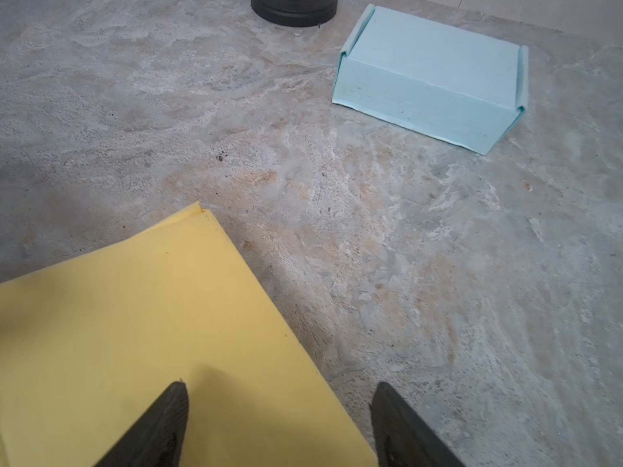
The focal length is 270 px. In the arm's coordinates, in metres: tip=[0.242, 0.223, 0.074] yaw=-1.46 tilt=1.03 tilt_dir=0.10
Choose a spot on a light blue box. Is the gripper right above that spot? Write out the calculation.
Light blue box: pixel (436, 77)
Spot straight below the gripper: (269, 402)
Offset right in the image ≈ 0.141 m
Offset up in the image ≈ 0.227 m
Image right, in the arm's axes = (cos(yaw), sin(yaw)) = (cos(-1.46), sin(-1.46)) = (0.111, -0.994)
Image up, in the arm's axes = (-sin(yaw), cos(yaw)) = (0.994, 0.111)
Move = offset right × image right + offset up × image up = 0.141 × (0.111, -0.994) + 0.227 × (0.994, 0.111) = (0.241, -0.115) m
New position = tip + move = (0.242, 0.223) + (0.241, -0.115) = (0.483, 0.108) m
Length of the move = √(0.241² + (-0.115)²) = 0.267 m
Lined up (within 0.02 m)? 0.267 ≥ 0.02, so no
